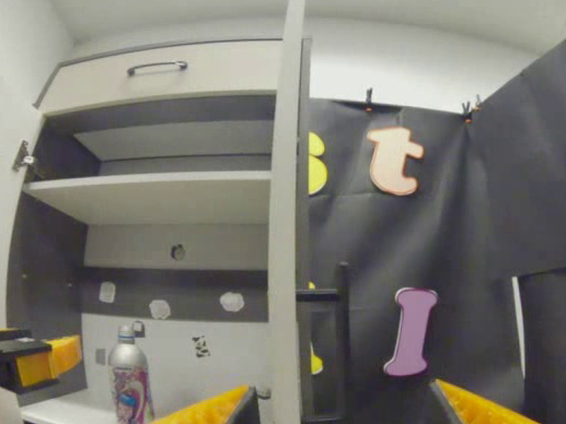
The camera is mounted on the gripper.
What's the depth to the dark handle at pixel (344, 319) (centimetres)? Tell me briefly. -> Depth: 22.8 cm.
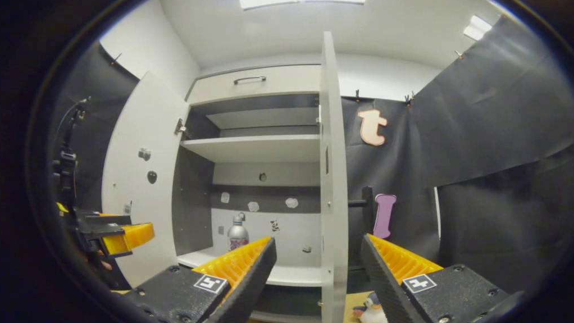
What's the depth to the surface at (176, 207) (centimetres)? Tell me briefly. -> Depth: 51.6 cm.
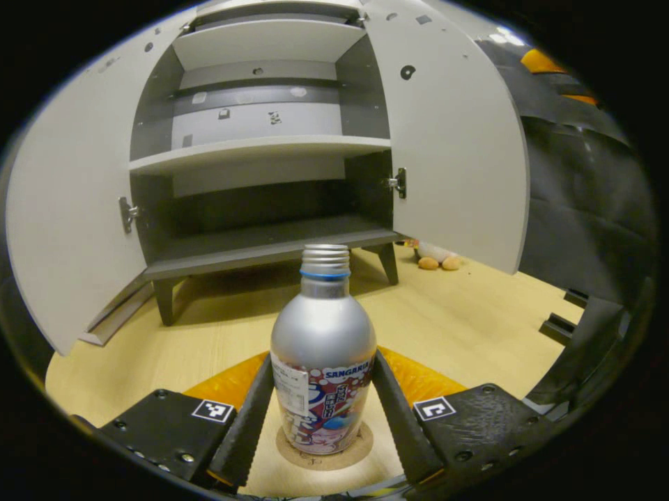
What's the depth to the surface at (158, 321) (centimetres)? Tell me briefly. -> Depth: 30.6 cm.
